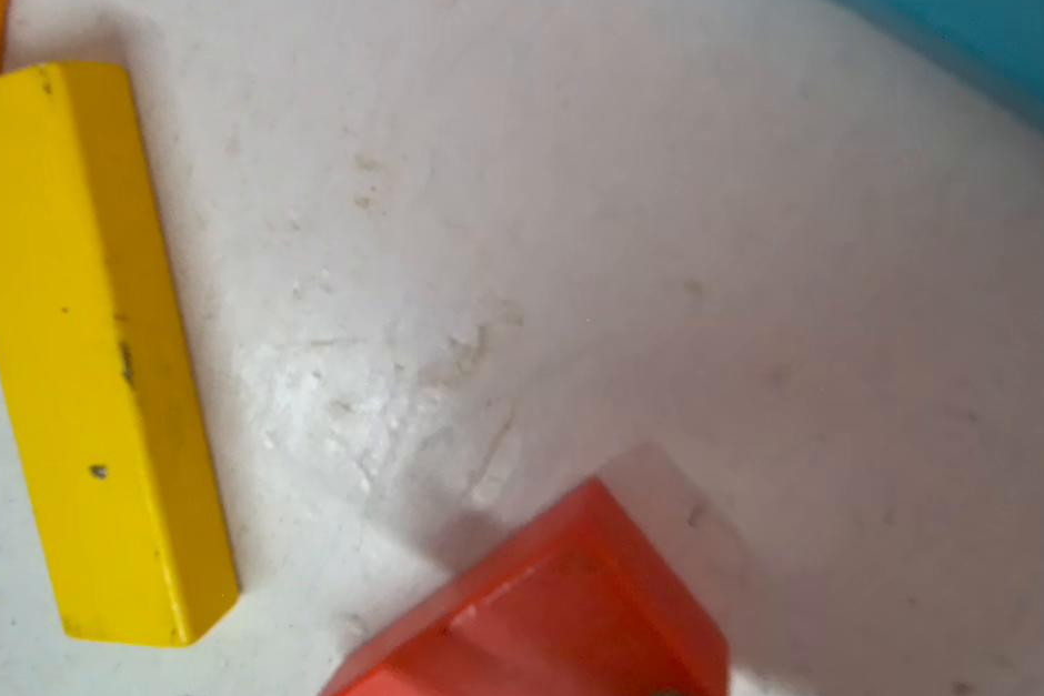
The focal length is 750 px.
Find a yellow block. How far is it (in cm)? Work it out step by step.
Location: (38, 134)
Edges: (24, 71), (167, 645)
Size in pixels = √((167 - 24)² + (645 - 71)²) = 592 px
Actual size ≈ 8.9 cm
Depth = focal length × actual size / size in pixels = 750 × 8.9 / 592 = 11.3 cm
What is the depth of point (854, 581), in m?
0.100
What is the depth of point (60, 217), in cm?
11.6
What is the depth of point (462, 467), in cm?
11.8
